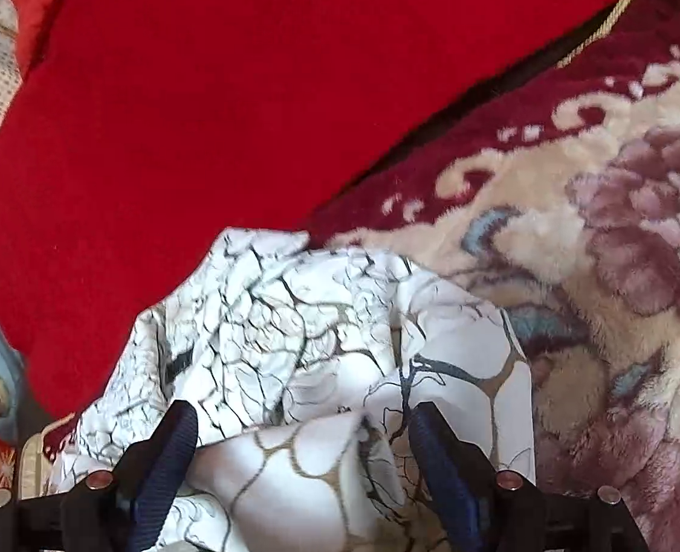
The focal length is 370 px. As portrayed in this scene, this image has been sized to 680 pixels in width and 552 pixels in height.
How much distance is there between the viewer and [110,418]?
1.058 ft

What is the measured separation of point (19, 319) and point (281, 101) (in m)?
0.767

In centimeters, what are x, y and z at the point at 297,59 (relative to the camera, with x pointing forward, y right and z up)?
(36.4, -4.0, 24.4)

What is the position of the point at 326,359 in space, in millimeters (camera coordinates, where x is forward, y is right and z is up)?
(167, -6, -38)

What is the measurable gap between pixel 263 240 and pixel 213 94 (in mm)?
268

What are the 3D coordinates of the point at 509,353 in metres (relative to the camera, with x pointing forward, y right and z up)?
(0.128, 0.065, -0.028)

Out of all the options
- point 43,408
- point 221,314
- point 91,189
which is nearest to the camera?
point 221,314

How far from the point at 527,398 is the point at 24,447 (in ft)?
3.510

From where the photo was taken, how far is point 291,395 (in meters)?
0.167

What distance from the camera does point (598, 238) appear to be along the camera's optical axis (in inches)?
6.30

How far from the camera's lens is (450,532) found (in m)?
0.071

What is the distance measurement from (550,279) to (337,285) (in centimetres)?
11.1

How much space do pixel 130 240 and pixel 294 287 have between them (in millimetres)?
395

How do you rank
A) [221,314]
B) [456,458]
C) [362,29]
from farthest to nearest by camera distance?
[362,29] → [221,314] → [456,458]

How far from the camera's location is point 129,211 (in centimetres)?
46.7

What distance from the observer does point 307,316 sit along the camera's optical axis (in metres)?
0.187

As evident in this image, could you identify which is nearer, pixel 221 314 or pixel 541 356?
pixel 541 356

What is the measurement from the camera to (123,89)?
419 millimetres

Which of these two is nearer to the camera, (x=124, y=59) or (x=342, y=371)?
(x=342, y=371)

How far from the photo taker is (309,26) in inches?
13.63

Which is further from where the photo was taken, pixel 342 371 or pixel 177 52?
pixel 177 52

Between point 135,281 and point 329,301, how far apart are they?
42.2 centimetres

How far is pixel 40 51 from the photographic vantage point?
14.83 inches
